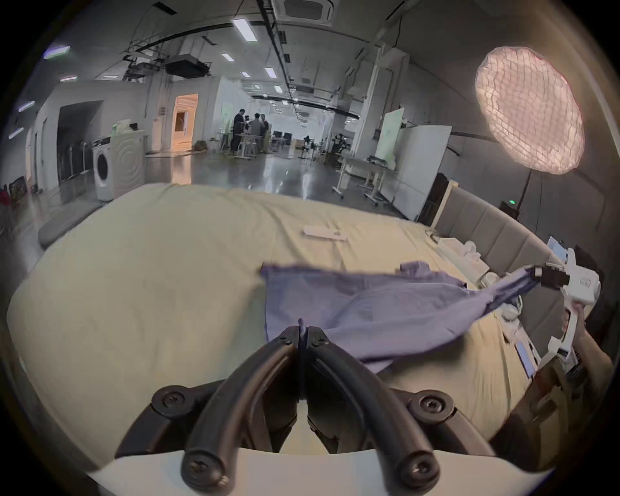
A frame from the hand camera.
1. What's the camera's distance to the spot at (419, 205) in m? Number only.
2.55
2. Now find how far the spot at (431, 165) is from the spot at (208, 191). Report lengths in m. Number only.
3.02
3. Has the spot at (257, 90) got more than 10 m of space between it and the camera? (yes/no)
No.
